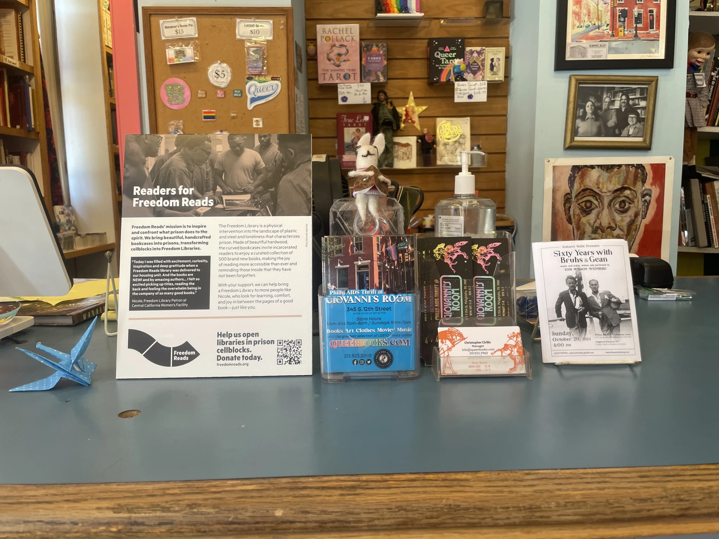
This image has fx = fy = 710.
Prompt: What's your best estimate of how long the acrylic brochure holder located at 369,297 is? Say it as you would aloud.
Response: Nineteen centimetres.

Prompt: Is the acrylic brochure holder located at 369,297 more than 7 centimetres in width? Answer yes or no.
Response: Yes.

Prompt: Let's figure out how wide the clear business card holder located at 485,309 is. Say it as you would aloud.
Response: Ten centimetres.

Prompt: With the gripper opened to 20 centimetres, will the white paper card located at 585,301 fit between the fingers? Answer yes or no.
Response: Yes.

